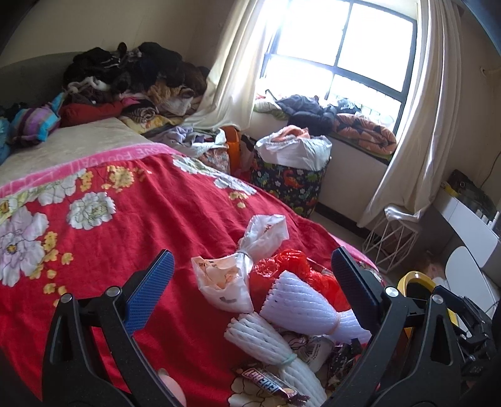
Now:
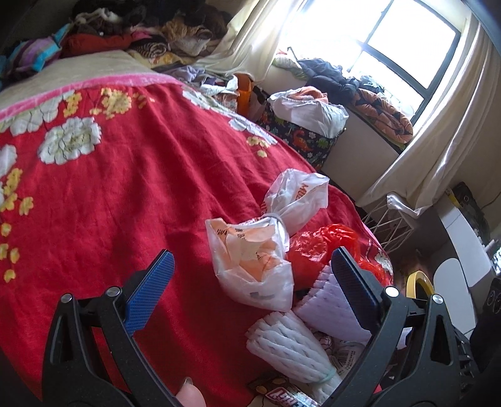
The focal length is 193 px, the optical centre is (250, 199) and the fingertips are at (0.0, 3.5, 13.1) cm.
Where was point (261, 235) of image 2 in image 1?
[227, 264]
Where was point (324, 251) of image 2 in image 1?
[276, 270]
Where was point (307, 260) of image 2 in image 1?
[261, 276]
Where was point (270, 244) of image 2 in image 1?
[234, 269]
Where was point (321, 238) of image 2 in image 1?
[273, 261]
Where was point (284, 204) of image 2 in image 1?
[249, 242]
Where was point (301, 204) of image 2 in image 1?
[263, 240]
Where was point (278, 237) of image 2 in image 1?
[242, 264]
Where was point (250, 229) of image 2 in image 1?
[219, 260]
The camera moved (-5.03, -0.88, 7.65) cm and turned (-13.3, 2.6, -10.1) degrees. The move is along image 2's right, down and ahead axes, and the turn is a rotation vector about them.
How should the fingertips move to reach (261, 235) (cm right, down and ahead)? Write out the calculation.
In image 1: (227, 264)
Lens distortion: small
With the camera's turn undone = (227, 264) rotated by (13.3, -2.6, 10.1) degrees = (213, 212)
Parallax in x = 213 - 261 = -48 px
Pixels from centre = 213 - 250 = -37 px
Depth = (focal length * move right - pixels from centre * move ahead) / parallax = (193 * (-5.03) - (-37) * 7.65) / (-48) = (-970.79 - (-283.05)) / (-48) = -687.74 / (-48) = 14.3 cm
Right of the camera = (x - centre x) * depth / focal length = (261 - 250) * 14.3 / 193 = 0.8 cm
Down from the camera = (y - centre y) * depth / focal length = (235 - 199) * 14.3 / 193 = 2.7 cm
From the fingertips = (right, down, depth) - fingertips = (0.8, 2.7, 14.3) - (0.0, 3.5, 13.1) = (0.8, -0.8, 1.2) cm
Is that point where the fingertips would close? maybe
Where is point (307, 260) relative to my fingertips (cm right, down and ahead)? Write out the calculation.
In image 1: (261, 276)
Lens distortion: small
With the camera's turn undone = (261, 276) rotated by (13.3, -2.6, 10.1) degrees = (243, 228)
Parallax in x = 243 - 307 = -64 px
Pixels from centre = 243 - 250 = -7 px
Depth = (focal length * move right - pixels from centre * move ahead) / parallax = (193 * (-5.03) - (-7) * 7.65) / (-64) = (-970.79 - (-53.55)) / (-64) = -917.24 / (-64) = 14.3 cm
Right of the camera ≈ 4.5 cm
Down from the camera ≈ 4.8 cm
From the fingertips = (right, down, depth) - fingertips = (4.5, 4.8, 14.3) - (0.0, 3.5, 13.1) = (4.5, 1.3, 1.2) cm
Is that point where the fingertips would close? maybe
